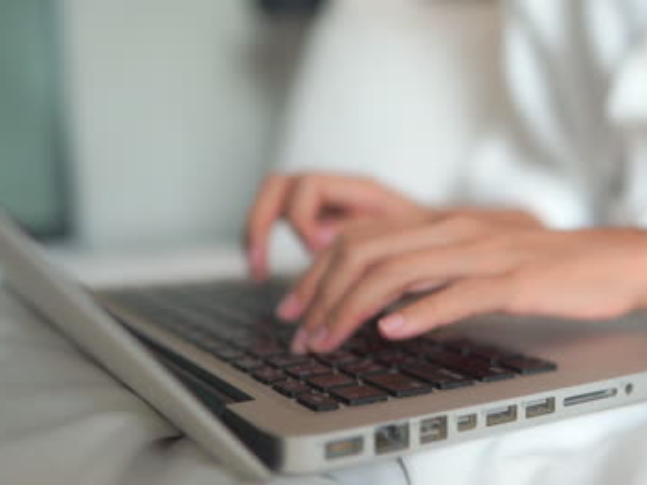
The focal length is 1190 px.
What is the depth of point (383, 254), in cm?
56.3
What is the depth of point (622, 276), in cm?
58.2
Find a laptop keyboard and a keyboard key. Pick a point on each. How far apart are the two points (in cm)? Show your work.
Laptop keyboard: pixel (329, 373), depth ≈ 48.8 cm
Keyboard key: pixel (471, 366), depth ≈ 49.6 cm
Gap across the image ≈ 5.8 cm
Depth gap = 49.6 − 48.8 = 0.8 cm
Straight-line distance = √(gap across the image² + depth gap²) = √(5.8² + 0.8²) = 5.9 cm
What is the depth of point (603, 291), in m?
0.576
